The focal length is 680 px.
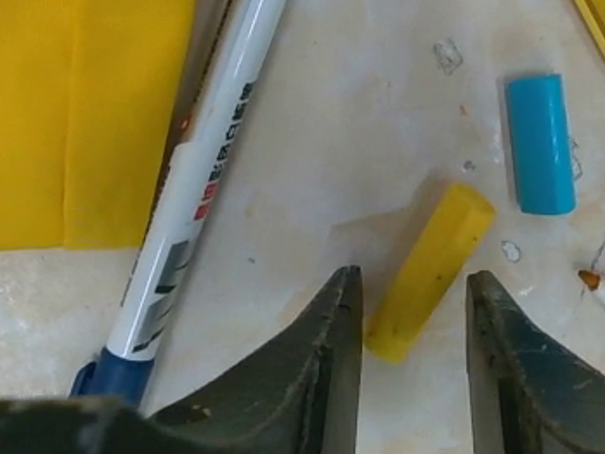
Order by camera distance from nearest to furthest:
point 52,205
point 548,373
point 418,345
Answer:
point 548,373 < point 52,205 < point 418,345

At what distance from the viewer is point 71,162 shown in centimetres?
13.0

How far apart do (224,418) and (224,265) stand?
79mm

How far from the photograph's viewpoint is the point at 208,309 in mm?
155

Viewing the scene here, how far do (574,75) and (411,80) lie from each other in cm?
3.8

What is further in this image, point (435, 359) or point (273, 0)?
point (435, 359)

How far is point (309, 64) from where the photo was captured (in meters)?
0.145

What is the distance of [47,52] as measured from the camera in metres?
0.125

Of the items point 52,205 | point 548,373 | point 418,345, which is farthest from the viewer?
point 418,345

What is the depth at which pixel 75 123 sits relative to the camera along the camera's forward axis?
0.423ft

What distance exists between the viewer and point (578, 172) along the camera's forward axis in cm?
15.1

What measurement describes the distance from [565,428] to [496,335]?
0.127 feet

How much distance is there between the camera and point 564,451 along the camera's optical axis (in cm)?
4.1

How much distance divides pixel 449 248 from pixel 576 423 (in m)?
0.082

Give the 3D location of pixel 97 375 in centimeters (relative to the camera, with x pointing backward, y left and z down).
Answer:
(-14.9, 4.1, 3.0)

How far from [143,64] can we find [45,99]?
18 millimetres

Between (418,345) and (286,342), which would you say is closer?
(286,342)

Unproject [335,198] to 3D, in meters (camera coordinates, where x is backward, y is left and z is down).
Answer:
(-0.151, -0.008, -0.006)

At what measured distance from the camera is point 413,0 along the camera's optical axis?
0.468ft

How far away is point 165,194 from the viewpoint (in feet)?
0.463

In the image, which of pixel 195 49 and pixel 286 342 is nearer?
pixel 286 342

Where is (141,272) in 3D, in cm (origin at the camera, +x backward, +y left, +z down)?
(-14.4, 3.2, 0.9)
